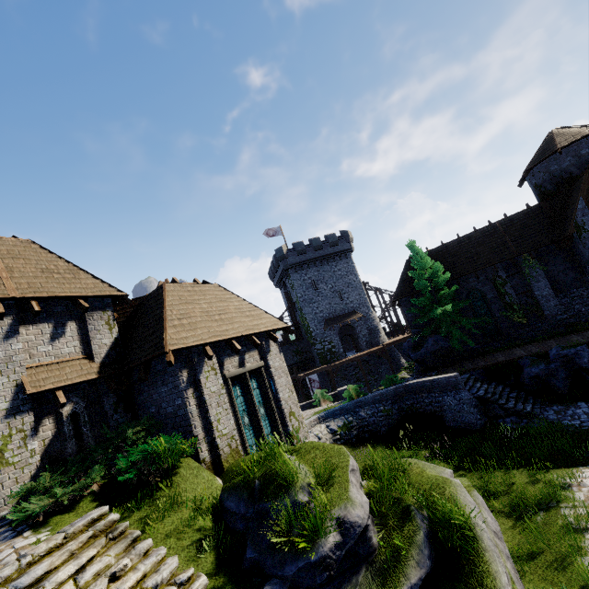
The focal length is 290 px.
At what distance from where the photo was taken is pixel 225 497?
301 inches

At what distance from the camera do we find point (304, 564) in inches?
209

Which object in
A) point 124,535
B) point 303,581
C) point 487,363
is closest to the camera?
point 303,581

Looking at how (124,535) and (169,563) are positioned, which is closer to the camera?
(169,563)

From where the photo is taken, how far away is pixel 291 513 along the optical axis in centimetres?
609

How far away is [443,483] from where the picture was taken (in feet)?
22.8

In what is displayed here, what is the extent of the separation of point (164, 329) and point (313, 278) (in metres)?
32.2

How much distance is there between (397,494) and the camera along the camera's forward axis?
21.5ft

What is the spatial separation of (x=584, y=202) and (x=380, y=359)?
26.9 metres

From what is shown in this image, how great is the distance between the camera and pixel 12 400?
27.9ft

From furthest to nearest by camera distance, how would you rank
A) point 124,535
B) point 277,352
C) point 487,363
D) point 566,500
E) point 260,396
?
point 487,363, point 277,352, point 260,396, point 566,500, point 124,535

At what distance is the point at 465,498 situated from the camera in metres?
6.59

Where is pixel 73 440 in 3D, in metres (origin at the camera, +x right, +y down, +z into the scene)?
(-7.00, 4.61, 9.31)

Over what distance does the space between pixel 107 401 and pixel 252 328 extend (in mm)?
5960

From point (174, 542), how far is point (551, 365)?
18493 millimetres

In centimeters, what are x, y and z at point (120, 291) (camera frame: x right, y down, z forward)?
(-709, -13, 1198)

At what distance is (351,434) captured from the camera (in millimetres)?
16625

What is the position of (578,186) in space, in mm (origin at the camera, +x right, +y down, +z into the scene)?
(17926, -6827, 18594)

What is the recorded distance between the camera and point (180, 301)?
12070 mm

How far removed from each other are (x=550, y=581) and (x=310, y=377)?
29.5m

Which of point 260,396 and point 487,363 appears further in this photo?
point 487,363

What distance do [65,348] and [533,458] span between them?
686 inches

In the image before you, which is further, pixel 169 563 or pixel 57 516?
pixel 57 516
